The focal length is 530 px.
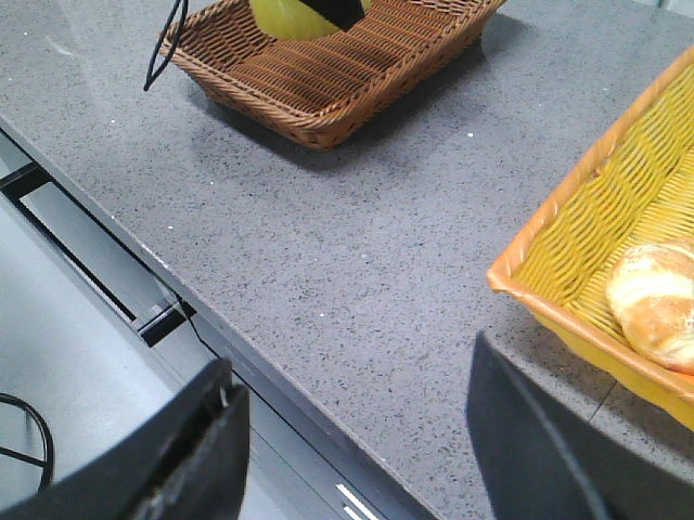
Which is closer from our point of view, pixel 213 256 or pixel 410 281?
pixel 410 281

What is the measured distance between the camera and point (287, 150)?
20.17 inches

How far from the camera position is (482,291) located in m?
0.390

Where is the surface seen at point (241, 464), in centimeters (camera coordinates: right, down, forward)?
(-2.1, 4.4, 10.9)

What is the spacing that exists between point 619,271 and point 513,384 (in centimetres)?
27.6

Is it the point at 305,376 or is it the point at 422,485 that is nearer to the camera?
the point at 422,485

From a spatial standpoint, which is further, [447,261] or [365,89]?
[365,89]

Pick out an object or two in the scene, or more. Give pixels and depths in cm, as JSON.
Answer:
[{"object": "worktop", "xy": [326, 249], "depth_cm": 42.7}, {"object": "yellow basket", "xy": [586, 272], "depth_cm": 37.2}]

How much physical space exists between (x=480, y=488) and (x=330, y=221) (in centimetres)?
23.1

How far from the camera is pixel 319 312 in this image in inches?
15.27

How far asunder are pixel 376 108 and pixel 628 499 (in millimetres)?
464

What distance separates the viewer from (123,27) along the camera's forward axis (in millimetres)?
700

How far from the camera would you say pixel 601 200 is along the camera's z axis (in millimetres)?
385

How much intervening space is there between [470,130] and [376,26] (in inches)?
8.06

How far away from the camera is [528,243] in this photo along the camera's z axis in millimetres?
327

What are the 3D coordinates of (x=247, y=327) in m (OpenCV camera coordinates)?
(-0.069, 0.058, 0.384)

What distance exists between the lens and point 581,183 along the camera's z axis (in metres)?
0.371

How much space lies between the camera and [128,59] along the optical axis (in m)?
0.644
